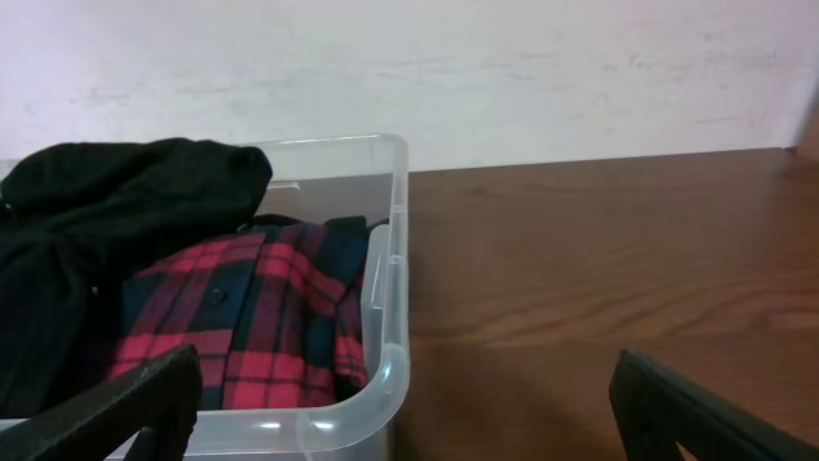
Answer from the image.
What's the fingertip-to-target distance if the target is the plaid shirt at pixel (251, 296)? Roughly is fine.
15 centimetres
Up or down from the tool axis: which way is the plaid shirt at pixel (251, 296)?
Down
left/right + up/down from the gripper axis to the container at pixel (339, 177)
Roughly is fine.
Left by 6 centimetres, down by 4 centimetres
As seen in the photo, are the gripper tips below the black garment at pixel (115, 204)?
Yes
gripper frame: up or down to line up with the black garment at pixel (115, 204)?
Down
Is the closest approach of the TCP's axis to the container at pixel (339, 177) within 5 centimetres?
No
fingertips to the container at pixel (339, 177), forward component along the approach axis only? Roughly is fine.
27 centimetres
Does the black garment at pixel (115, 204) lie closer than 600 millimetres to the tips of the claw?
Yes
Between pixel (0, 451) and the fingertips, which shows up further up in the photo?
The fingertips
